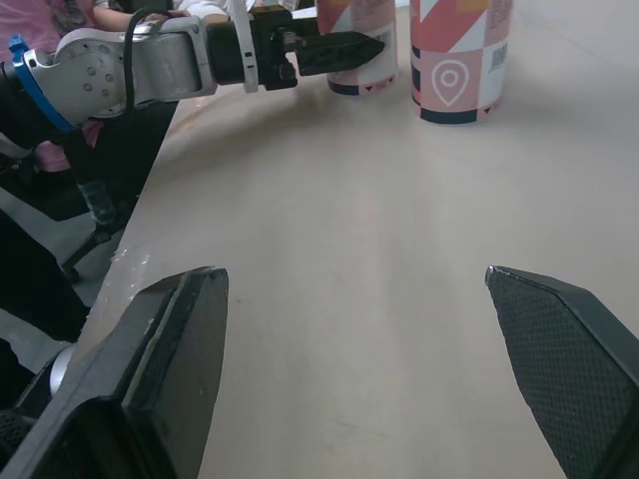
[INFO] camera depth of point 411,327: 188 mm
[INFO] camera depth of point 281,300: 214 mm
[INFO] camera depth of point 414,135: 295 mm
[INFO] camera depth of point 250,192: 287 mm
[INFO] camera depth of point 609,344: 62 mm
